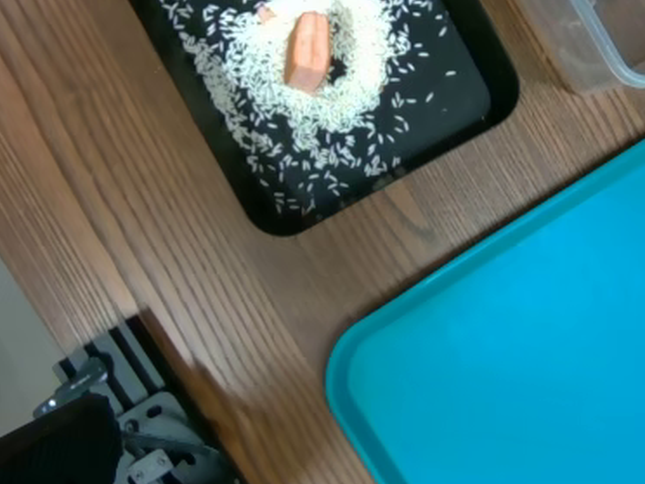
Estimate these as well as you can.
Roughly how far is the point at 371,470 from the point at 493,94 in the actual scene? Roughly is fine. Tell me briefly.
Between the point at 371,470 and the point at 493,94, the distance is 264 mm.
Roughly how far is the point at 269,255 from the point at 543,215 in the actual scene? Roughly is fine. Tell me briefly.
Between the point at 269,255 and the point at 543,215, the distance is 186 mm.
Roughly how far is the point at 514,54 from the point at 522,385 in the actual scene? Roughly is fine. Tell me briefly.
Between the point at 514,54 and the point at 522,385, the distance is 226 mm.
